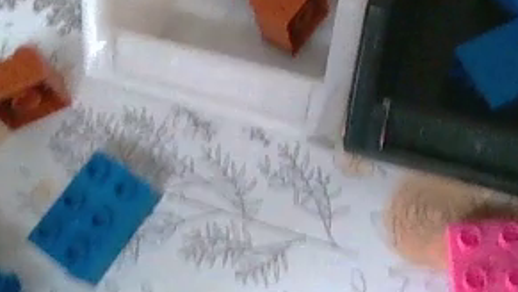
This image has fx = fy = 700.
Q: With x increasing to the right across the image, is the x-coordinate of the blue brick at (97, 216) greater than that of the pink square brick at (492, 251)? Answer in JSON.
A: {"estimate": "no"}
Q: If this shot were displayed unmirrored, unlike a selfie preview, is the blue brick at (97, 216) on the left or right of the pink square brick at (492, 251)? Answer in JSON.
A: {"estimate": "left"}
